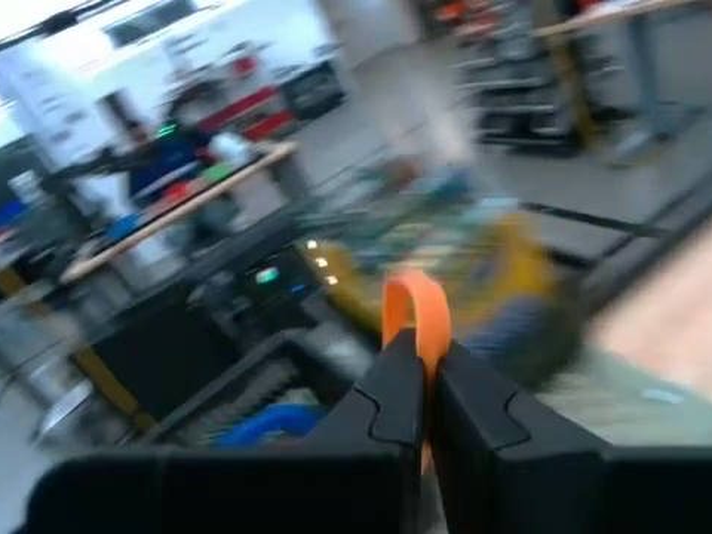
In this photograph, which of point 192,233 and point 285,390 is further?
point 192,233

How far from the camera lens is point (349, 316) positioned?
294mm

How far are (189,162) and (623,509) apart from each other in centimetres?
298.0

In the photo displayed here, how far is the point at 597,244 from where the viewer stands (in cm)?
204.9

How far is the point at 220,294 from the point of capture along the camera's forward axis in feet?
8.566

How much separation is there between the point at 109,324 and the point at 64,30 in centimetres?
265.5

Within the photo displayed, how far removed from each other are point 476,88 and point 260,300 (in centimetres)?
213.8

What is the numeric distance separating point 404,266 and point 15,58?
441.6 cm

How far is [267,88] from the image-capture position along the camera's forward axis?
442.9 centimetres

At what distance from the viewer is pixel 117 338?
6.929ft

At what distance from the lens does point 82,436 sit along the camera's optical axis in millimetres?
2650

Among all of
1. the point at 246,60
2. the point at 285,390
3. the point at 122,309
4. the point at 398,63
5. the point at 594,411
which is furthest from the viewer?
the point at 398,63

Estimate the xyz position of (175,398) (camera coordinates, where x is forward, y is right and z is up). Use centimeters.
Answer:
(224.8, -83.0, -60.7)

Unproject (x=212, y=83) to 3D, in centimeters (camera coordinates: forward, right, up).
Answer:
(419.5, -122.6, 157.8)

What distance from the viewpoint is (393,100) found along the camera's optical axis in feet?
15.510

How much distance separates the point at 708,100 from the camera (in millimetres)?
2641

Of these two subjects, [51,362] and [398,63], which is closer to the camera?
[51,362]
